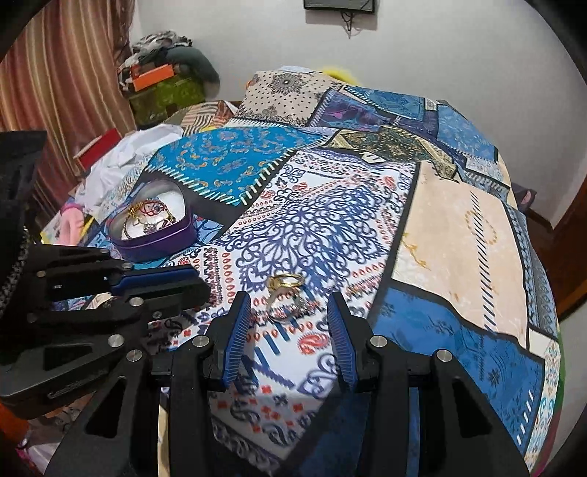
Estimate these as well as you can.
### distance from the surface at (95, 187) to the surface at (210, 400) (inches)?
32.7 in

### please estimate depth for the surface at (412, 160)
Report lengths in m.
0.331 m

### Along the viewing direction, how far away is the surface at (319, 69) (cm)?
109.8 cm

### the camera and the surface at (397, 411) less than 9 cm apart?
Yes

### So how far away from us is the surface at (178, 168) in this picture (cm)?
28.6 cm

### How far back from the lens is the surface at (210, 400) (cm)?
8.4 cm

